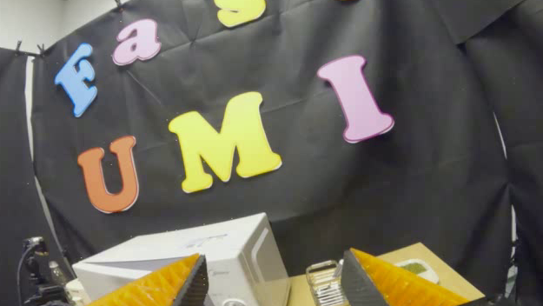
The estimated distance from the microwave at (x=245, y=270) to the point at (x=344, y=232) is 0.48 metres.
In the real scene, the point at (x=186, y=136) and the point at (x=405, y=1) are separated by 0.97 metres, point to point.
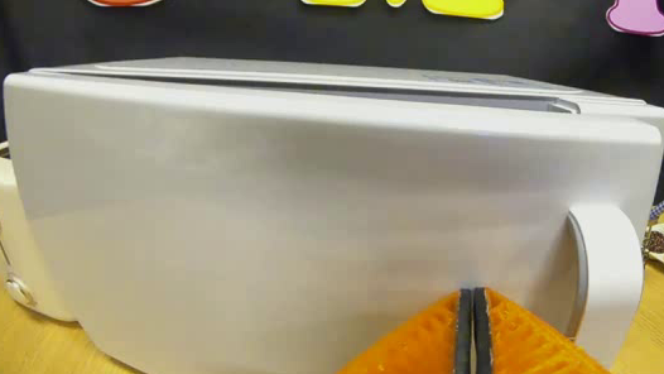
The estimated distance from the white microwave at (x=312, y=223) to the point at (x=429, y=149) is 0.05 metres.
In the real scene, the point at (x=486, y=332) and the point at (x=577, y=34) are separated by 0.68 metres, point to point.
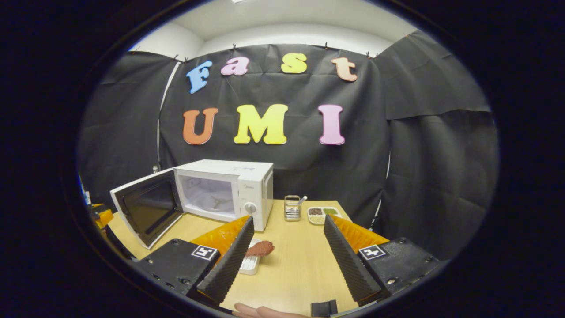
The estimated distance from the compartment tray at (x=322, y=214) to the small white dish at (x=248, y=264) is 0.43 metres.
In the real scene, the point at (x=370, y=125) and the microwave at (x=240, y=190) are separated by 0.89 metres, point to point.
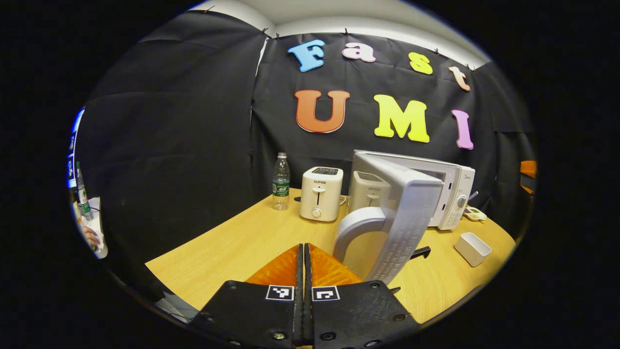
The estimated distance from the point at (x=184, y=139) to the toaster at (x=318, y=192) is 0.65 metres.
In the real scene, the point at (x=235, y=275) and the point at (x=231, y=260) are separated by 0.05 metres, point to point.
